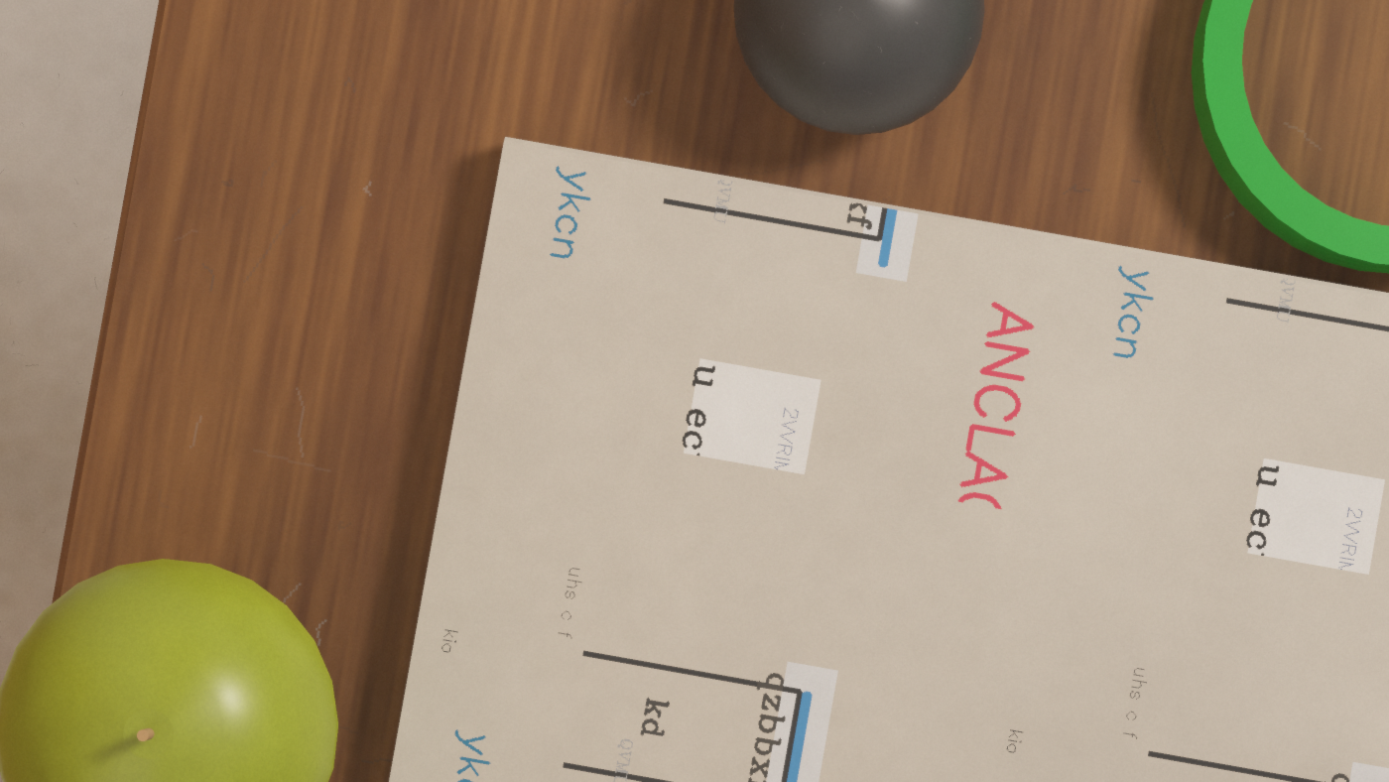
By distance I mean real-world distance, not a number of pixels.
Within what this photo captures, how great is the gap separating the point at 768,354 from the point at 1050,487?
7.1 centimetres

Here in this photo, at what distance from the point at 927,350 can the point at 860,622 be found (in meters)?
0.064

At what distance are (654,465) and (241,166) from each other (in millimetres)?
120

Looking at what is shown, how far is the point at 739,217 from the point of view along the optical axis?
1023 mm

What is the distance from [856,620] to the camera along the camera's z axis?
3.343 feet

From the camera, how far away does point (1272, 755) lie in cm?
101.8

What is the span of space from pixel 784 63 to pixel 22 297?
765 millimetres

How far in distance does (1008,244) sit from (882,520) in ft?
0.227

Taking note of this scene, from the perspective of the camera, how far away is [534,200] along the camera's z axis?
1023mm

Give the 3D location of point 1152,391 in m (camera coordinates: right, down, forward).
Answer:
(0.104, 0.000, 1.021)

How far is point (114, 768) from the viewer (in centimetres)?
96.5

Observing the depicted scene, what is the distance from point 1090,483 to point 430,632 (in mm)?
154

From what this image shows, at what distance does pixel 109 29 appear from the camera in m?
1.712

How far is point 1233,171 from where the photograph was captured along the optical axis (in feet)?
3.344

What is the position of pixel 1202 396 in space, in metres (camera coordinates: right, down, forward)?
(0.116, 0.001, 1.021)

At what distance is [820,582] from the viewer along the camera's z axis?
3.344ft

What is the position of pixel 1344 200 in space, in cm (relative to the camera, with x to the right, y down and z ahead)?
(15.1, -4.4, 103.9)

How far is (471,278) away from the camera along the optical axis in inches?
40.88
